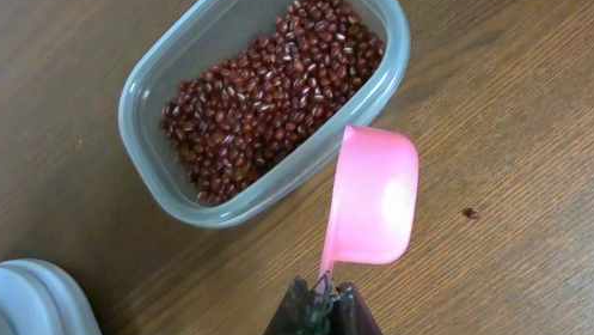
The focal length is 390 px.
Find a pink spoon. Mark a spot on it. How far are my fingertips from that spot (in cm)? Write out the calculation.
Where the fingertips would meet: at (329, 301), depth ≈ 9.5 cm
Pink spoon: at (377, 166), depth ≈ 11.9 cm
Ahead = object depth − fingertip depth = 11.9 − 9.5 = 2.4 cm
Right of the fingertips ≈ 1.4 cm
Down from the fingertips ≈ -3.2 cm
Straight-line distance = √(ahead² + right² + down²) = √(2.4² + 1.4² + (-3.2)²) = 4.2 cm
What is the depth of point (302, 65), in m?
0.232
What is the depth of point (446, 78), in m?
0.246
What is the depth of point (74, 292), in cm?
27.9
